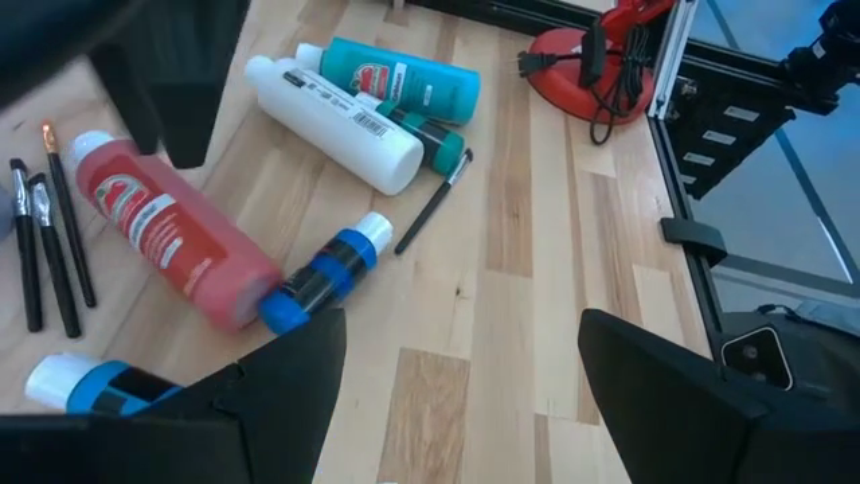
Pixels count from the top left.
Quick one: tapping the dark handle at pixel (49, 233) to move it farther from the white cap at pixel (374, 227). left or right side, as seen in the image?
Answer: right
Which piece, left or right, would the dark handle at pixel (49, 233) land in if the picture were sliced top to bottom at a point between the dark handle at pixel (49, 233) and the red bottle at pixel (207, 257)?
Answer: left
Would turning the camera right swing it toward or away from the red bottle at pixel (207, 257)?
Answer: away from
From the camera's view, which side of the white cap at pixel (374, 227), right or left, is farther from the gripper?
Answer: left
